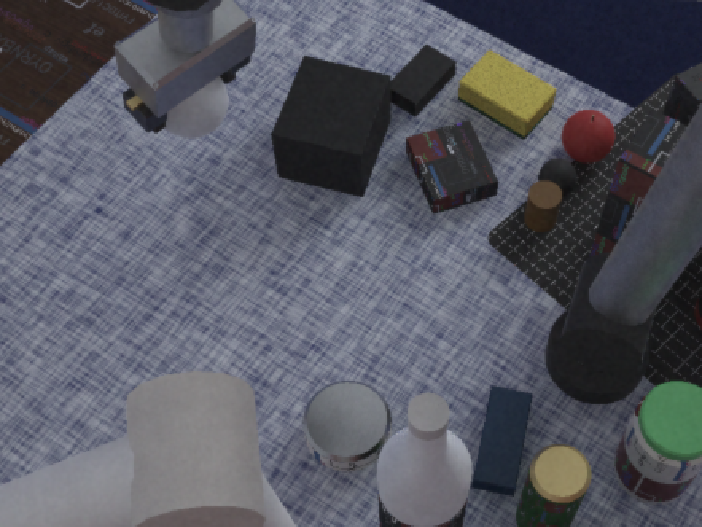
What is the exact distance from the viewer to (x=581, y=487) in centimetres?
91.7

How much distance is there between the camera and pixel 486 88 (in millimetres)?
1263

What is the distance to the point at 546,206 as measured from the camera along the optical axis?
3.817ft

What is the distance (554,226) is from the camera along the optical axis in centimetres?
120.6

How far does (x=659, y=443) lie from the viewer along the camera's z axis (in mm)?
937

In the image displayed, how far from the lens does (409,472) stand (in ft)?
2.742

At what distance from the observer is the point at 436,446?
801mm

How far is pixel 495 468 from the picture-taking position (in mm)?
1045

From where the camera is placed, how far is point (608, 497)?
3.439 ft
